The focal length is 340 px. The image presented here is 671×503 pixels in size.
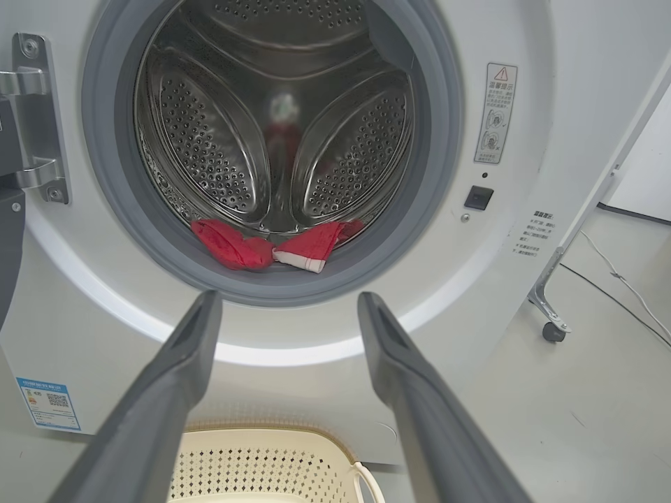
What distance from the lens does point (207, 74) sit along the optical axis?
553 millimetres

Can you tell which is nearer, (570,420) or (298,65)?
(298,65)

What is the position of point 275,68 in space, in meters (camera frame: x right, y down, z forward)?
(-0.097, -0.293, 0.550)

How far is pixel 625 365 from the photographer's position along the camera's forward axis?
40.99 inches

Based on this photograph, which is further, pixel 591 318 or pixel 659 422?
pixel 591 318

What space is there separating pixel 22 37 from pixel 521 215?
0.44 meters

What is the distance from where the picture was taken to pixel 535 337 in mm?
1045

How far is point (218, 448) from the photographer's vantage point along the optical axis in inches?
16.33

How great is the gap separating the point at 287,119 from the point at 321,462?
53.7 cm

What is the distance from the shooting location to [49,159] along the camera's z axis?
27.5 cm

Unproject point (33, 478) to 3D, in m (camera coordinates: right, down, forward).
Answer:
(-0.416, 0.314, 0.394)

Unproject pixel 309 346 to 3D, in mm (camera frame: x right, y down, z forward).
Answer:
(-30, 114, 399)

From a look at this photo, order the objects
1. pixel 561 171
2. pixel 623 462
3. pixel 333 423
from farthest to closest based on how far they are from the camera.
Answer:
pixel 623 462 → pixel 333 423 → pixel 561 171

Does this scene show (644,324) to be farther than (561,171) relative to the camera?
Yes

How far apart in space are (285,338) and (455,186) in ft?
0.80

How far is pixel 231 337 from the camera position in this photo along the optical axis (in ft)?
1.30

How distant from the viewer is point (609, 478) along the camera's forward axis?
2.179 feet

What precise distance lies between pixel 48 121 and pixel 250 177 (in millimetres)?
394

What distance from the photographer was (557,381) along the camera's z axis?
2.933ft

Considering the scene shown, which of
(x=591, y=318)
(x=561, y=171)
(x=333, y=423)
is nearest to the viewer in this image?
(x=561, y=171)

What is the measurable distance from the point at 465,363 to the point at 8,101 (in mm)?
511

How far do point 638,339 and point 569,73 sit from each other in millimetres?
1309

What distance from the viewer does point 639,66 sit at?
28.0cm
